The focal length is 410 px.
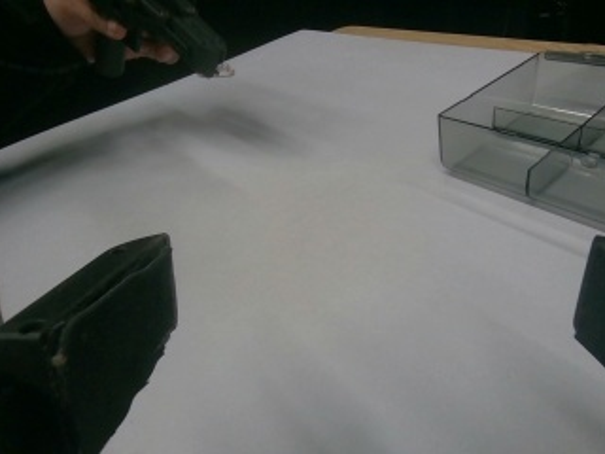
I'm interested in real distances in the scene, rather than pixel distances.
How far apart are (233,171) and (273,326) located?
0.555ft

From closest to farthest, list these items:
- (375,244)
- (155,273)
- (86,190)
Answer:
(155,273) < (375,244) < (86,190)

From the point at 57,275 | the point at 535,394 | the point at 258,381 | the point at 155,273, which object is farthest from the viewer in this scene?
the point at 57,275

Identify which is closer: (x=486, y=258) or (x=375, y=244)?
(x=486, y=258)

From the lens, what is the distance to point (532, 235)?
0.705ft

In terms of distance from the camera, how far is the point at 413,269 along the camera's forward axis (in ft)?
0.709

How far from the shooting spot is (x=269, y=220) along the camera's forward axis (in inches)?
10.95

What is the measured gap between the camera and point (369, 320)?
0.646ft

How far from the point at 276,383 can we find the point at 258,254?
0.292 ft

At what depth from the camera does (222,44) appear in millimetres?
297

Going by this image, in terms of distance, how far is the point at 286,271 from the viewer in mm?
236

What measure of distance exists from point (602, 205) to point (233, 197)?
0.775 ft

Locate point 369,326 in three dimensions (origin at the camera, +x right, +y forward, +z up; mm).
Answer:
(32, 194, -47)

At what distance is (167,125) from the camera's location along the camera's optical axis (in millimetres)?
449

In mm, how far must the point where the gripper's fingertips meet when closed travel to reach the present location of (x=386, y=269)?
114

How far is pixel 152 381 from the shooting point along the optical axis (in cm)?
19.9

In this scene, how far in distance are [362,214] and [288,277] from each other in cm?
6.5

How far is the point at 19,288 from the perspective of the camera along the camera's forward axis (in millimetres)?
279

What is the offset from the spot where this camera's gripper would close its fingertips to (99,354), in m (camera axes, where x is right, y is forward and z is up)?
(-0.048, -0.047, -0.013)

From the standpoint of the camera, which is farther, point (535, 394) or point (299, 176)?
point (299, 176)

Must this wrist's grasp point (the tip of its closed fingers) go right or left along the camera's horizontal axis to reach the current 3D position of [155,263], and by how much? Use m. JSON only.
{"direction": "left", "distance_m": 0.044}

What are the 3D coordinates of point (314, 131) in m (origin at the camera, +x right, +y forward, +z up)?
(0.012, 0.366, 0.085)

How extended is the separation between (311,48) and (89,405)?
577 mm

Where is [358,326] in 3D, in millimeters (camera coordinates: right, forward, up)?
(27, 196, -48)

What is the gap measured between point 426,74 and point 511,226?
0.249m

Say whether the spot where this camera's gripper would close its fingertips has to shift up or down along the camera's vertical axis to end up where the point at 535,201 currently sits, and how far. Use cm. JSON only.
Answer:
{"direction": "up", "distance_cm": 2.1}

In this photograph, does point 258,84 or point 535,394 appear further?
point 258,84
